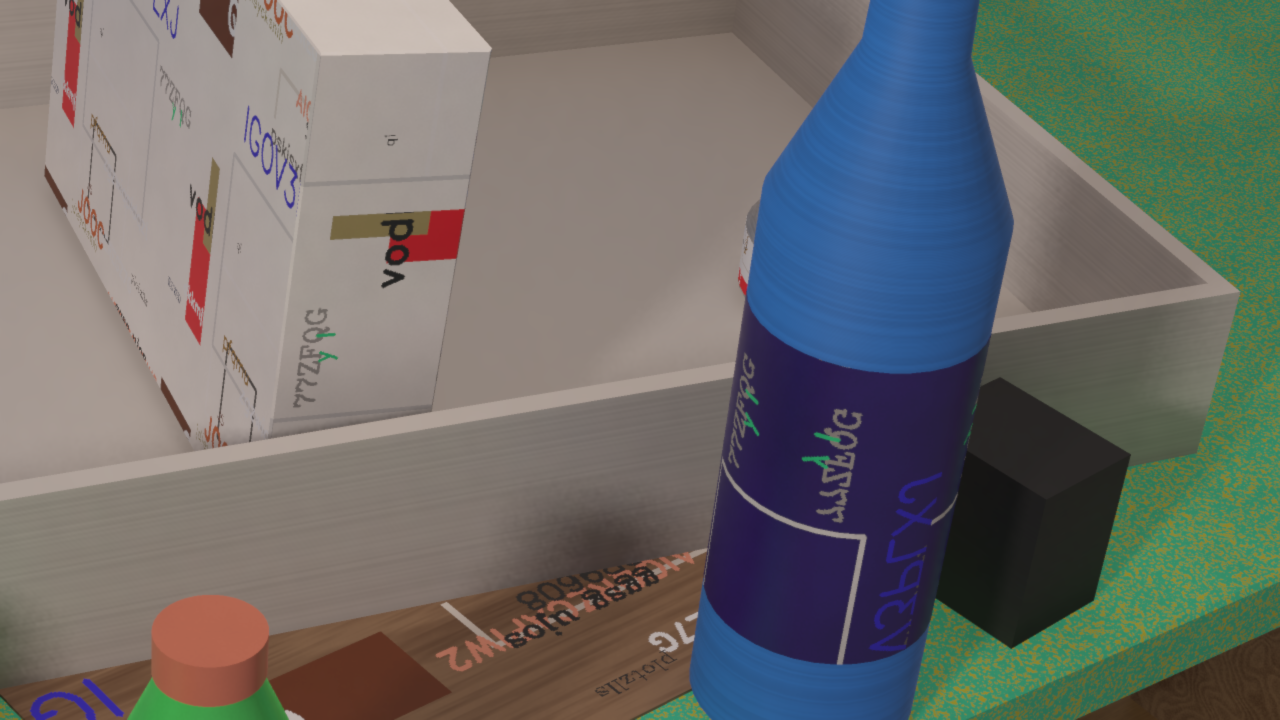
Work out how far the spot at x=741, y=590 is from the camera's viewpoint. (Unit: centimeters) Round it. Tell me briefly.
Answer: Around 81 cm.
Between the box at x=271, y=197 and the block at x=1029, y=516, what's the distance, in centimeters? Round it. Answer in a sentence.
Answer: They're about 28 cm apart.
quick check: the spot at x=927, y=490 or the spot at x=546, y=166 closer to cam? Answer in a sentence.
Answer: The spot at x=927, y=490 is nearer.
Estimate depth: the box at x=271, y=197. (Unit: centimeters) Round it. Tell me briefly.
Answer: Roughly 83 cm from the viewpoint.
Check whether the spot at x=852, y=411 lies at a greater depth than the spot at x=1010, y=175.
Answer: nope
